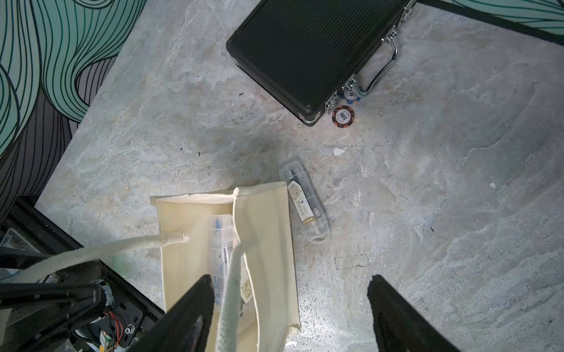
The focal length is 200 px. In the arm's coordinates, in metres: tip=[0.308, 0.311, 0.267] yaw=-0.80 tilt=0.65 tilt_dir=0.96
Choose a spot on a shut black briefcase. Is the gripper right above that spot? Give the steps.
Shut black briefcase: pixel (312, 52)
Where the gripper would land: (307, 233)
Gap right in the picture ≈ 0.014 m
Gap up in the picture ≈ 0.278 m
Picture right, in the arm's axes = (cos(yaw), sin(yaw)) = (cos(-0.80), sin(-0.80)) = (0.697, -0.717)
Picture up, in the arm's axes = (-sin(yaw), cos(yaw)) = (0.717, 0.697)
Move = gap right · picture right + gap up · picture up = 0.014 · (0.697, -0.717) + 0.278 · (0.717, 0.697) = (0.209, 0.184) m
Target = tip + move = (0.308, 0.311) + (0.209, 0.184) = (0.517, 0.495) m
Length of the move = √(0.209² + 0.184²) = 0.278 m
Lined up (within 0.02 m)? 0.278 ≥ 0.02, so no
